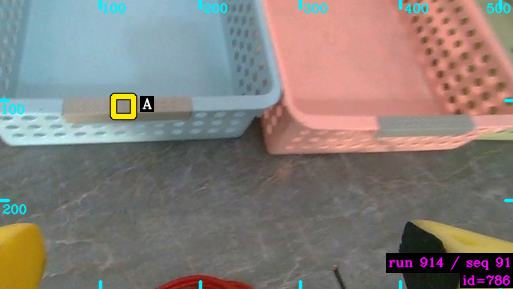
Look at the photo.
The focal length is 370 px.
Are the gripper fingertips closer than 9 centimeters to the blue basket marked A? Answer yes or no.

no

